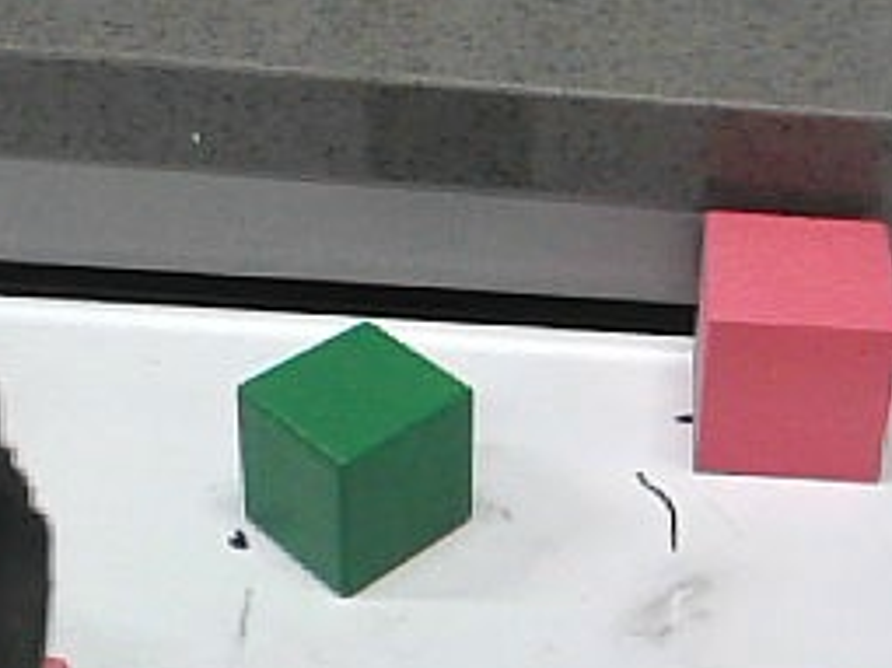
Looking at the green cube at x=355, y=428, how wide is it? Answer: 7.2 cm or so.
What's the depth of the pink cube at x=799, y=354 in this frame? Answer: Roughly 51.1 cm from the viewpoint.
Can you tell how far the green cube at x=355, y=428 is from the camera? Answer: Somewhere near 46.8 cm.
